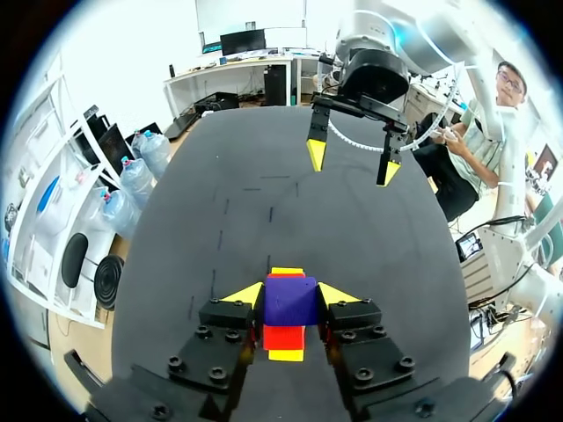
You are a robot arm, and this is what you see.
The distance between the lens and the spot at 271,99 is 204.9 cm.
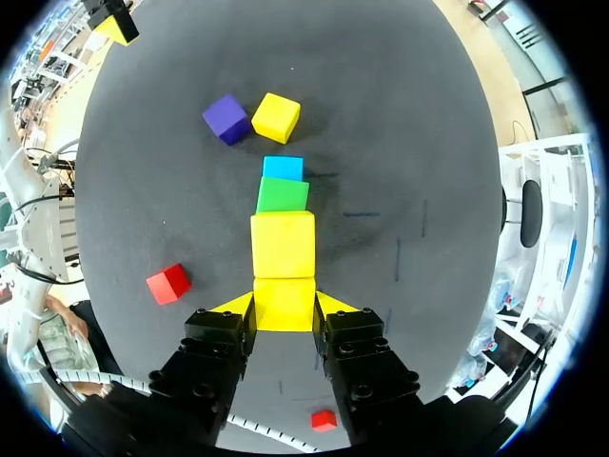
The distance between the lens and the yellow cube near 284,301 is 9.2 cm.
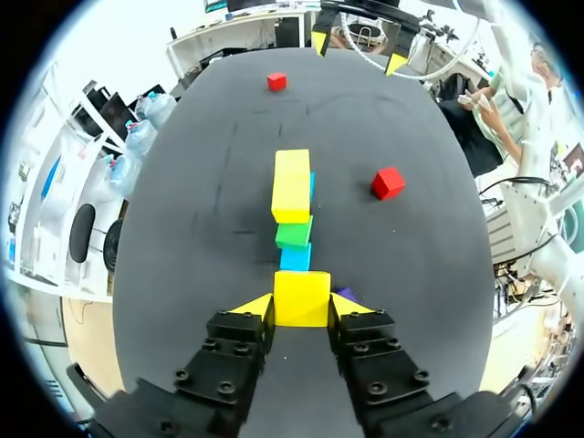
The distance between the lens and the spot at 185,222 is 24.6 cm.
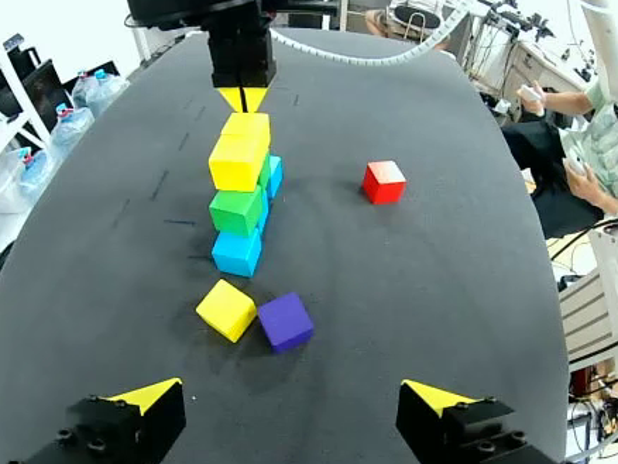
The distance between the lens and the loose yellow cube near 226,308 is 19.5 cm.
